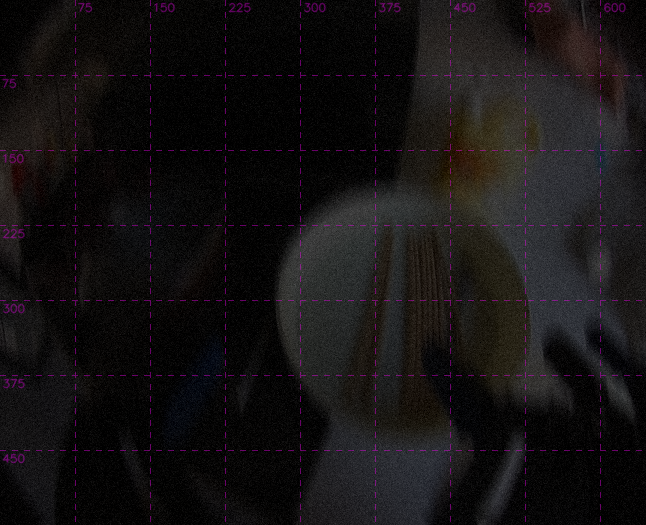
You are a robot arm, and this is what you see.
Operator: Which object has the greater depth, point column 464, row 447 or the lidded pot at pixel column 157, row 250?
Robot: The lidded pot at pixel column 157, row 250.
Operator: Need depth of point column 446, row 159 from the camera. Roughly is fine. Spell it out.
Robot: Thirty centimetres.
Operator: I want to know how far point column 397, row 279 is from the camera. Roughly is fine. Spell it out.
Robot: Twenty-nine centimetres.
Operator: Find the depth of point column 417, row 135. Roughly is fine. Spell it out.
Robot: Thirty-six centimetres.
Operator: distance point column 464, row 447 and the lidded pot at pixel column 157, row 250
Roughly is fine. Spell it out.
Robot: Forty-five centimetres.
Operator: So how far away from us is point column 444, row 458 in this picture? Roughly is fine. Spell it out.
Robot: Twenty centimetres.
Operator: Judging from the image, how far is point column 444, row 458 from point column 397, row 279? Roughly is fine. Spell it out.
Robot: Twenty-three centimetres.
